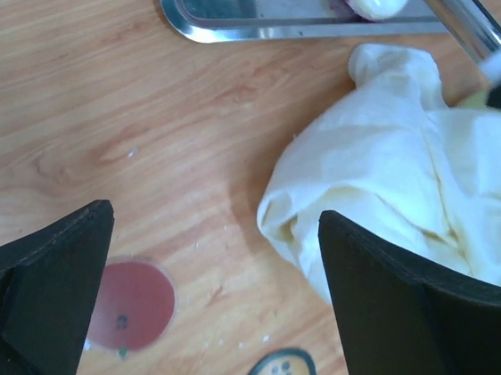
If the left half of the photo were blacked out, could you still see the part of the cream cloth located at (421, 166)?
Answer: yes
After flipping this image so left swaps with right, is the cream cloth located at (421, 166) on the right or left?
Answer: left
